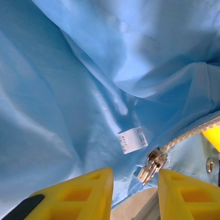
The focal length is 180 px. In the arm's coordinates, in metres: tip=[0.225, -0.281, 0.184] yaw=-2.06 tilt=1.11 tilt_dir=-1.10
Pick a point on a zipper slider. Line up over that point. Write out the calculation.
Zipper slider: at (151, 165)
Where the gripper would land: (24, 178)
Gap right in the image ≈ 0.012 m
Gap up in the image ≈ 0.007 m
Image right, in the arm's axes = (cos(yaw), sin(yaw)) = (cos(-2.06), sin(-2.06)) = (-0.470, -0.883)
Image up, in the arm's axes = (-sin(yaw), cos(yaw)) = (0.883, -0.470)
Move = gap right × image right + gap up × image up = 0.012 × (-0.470, -0.883) + 0.007 × (0.883, -0.470) = (0.001, -0.014) m
Goal = tip + move = (0.225, -0.281) + (0.001, -0.014) = (0.226, -0.295) m
Length of the move = √(0.001² + (-0.014)²) = 0.014 m
Lined up before the move (within 0.02 m)? 0.014 < 0.02, so yes
